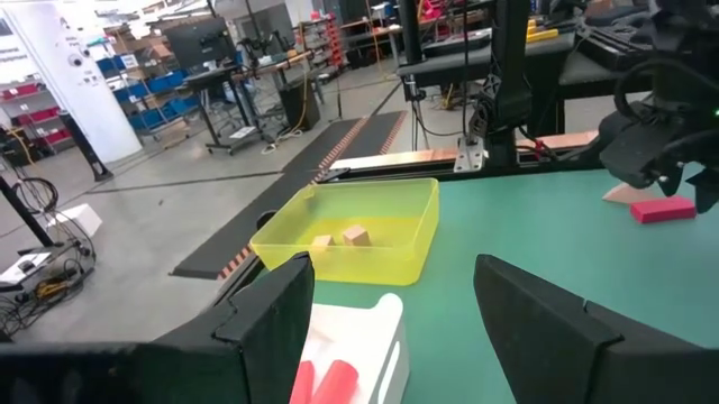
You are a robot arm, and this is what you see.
What left/right and up/down correction puts the white tray at (360, 337) dead ahead of the jaws, in centimeters? -> 1.4 cm to the left; 21.4 cm down
How far to the side of the end effector does the yellow-green tray at (354, 232) lie, in centimeters? -> 2.4 cm to the left
How far forward, along the gripper's axis, is the white tray at (360, 337) from the tips of the jaws, in centimeters? -> 22.6 cm
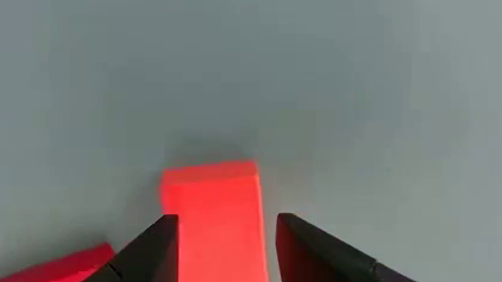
What left/right and up/down correction puts the red brick block at (214, 250) dead ahead of the jaws, in centimeters? -> 0.6 cm to the left; 1.1 cm down
How far forward, along the gripper's axis, is the red brick block at (214, 250) from the tips of the jaws, in centimeters? -> 0.9 cm
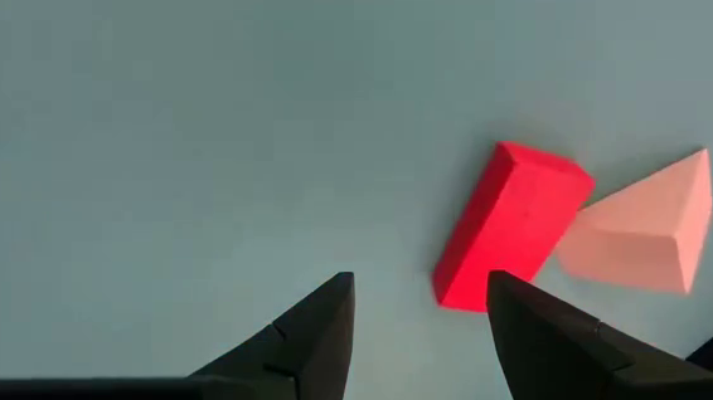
What left/right and up/down correction puts the red brick at (512, 224) dead ahead of the jaws, in centimeters? -> 2.9 cm to the right; 0.8 cm up
How far forward, along the gripper's axis, is the tan wedge at (643, 228) from the tips of the jaws, in centimeters? -> 4.0 cm
